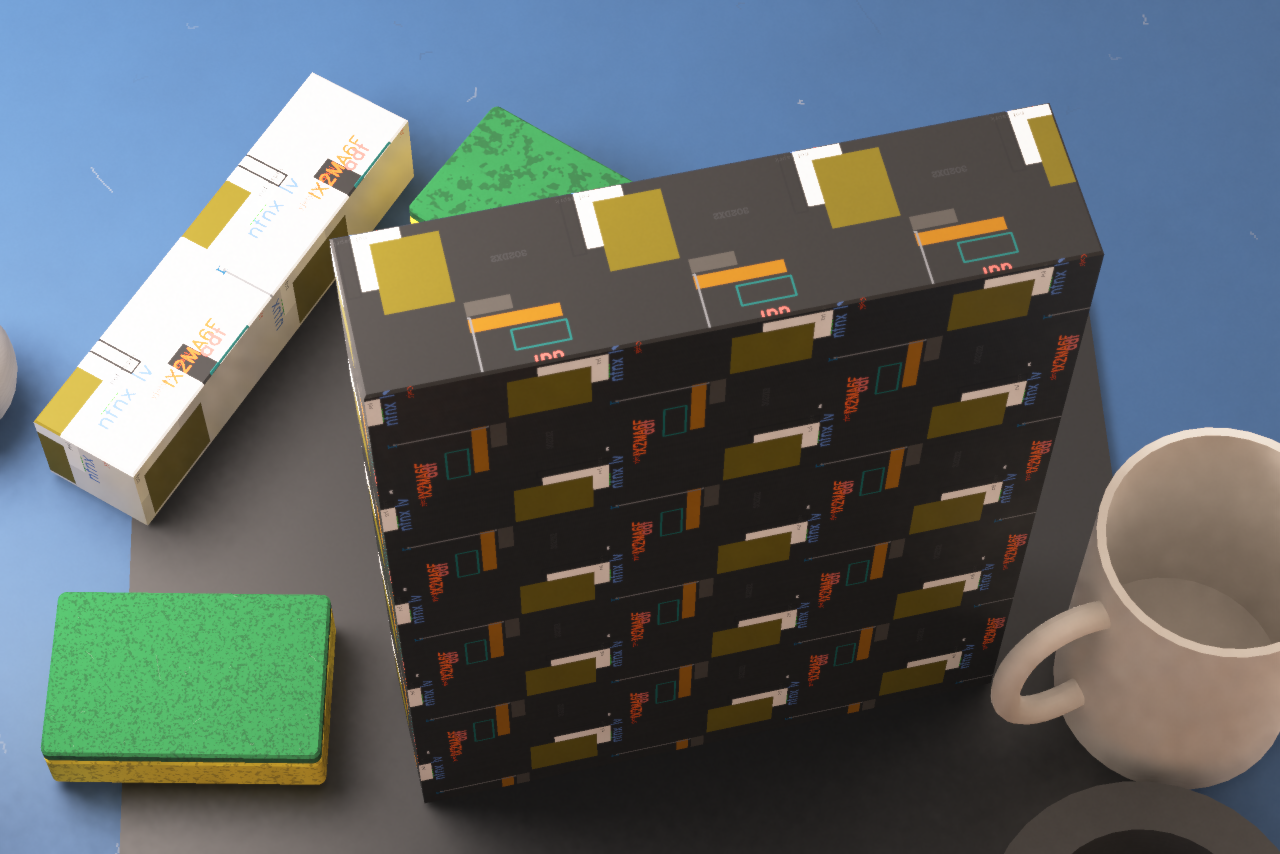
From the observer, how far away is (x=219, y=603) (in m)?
1.06

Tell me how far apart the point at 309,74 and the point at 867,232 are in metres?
0.44

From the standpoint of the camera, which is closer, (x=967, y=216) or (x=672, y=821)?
(x=967, y=216)

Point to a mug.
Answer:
(1194, 584)

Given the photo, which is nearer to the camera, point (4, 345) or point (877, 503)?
point (877, 503)

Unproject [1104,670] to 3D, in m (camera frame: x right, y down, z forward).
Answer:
(0.157, 0.082, 1.012)

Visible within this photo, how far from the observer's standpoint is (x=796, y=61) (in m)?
1.21

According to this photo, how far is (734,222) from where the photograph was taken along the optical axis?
0.83 metres

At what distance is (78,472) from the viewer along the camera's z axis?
3.609 ft

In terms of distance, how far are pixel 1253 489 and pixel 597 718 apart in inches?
9.36

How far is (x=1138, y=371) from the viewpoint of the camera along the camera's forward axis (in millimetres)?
1144

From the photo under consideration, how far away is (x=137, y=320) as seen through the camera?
3.619 ft

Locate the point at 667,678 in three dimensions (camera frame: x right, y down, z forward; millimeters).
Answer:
(9, 85, 1007)

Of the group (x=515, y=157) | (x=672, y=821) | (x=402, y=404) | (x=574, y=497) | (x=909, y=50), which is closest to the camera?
(x=402, y=404)

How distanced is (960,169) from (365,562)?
0.35 m

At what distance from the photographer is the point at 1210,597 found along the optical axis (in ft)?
3.58

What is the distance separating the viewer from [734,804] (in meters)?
1.05

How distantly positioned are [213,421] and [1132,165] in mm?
376
